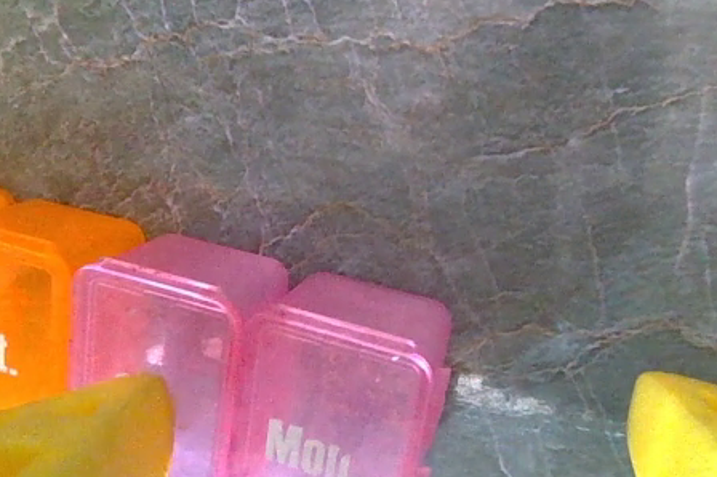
fingertip-to-cap at (x=164, y=308) distance (centimetres) = 3.8
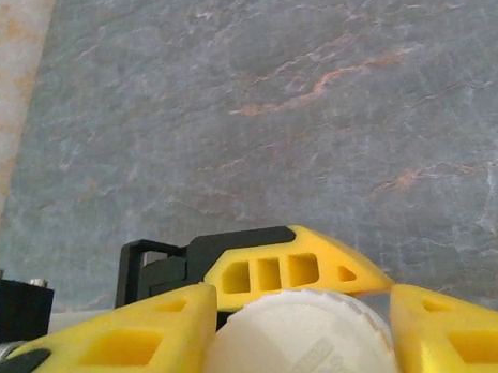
fingertip-to-white ribbed cap at (x=306, y=347) distance (centimetres) = 1.4
